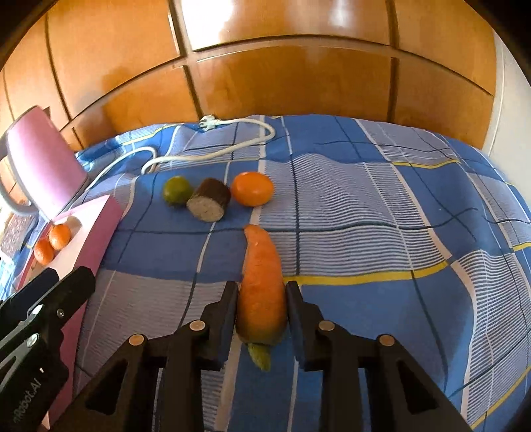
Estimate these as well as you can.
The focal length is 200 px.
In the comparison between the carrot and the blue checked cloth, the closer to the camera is the carrot.
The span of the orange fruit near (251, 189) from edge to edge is 41 millimetres.
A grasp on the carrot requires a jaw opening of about 26 millimetres.
